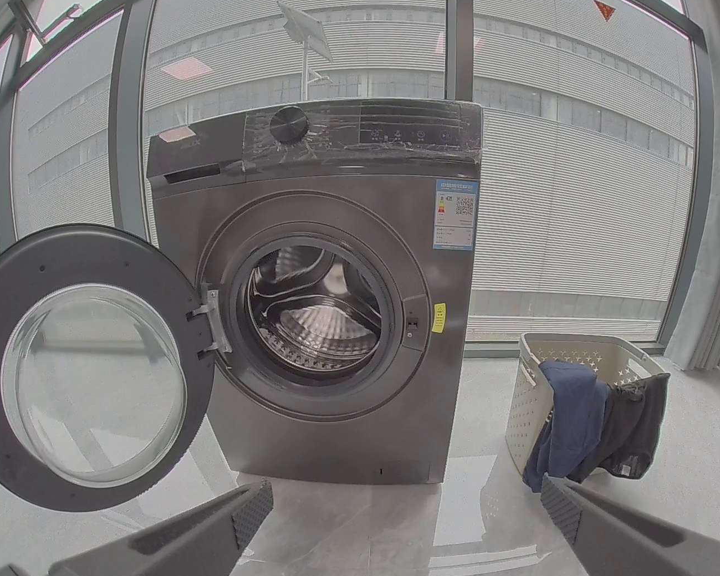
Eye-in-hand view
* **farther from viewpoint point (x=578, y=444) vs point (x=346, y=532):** Point (x=346, y=532).
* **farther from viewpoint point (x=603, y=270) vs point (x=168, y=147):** Point (x=603, y=270).
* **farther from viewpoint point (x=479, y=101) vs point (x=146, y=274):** Point (x=479, y=101).
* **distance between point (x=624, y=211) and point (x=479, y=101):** 89.8 centimeters.
